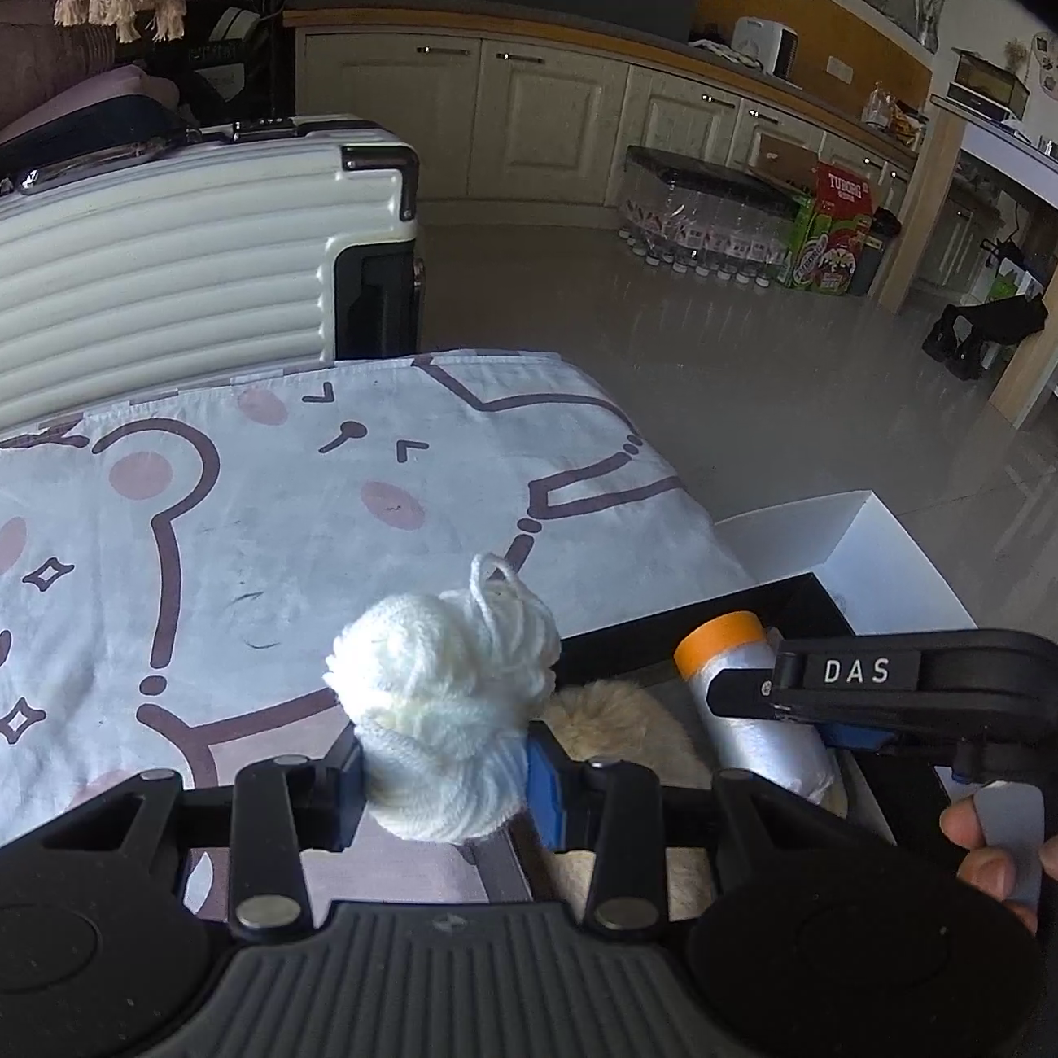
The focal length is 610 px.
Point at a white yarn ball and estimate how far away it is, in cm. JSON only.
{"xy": [438, 681], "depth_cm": 12.7}
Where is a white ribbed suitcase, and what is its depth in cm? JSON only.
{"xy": [194, 259], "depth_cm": 34.6}
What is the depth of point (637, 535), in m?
0.364
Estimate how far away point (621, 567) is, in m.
0.347
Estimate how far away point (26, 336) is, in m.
0.331
